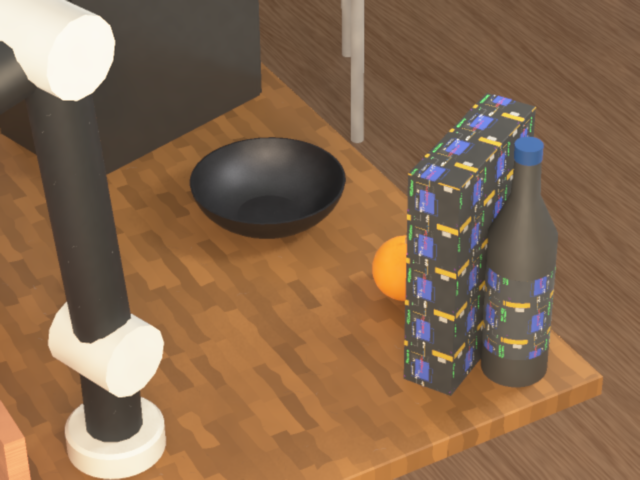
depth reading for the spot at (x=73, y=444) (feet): 6.2
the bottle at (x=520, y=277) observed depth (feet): 6.3
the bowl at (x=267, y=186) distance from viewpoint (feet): 7.6
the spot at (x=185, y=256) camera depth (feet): 7.3
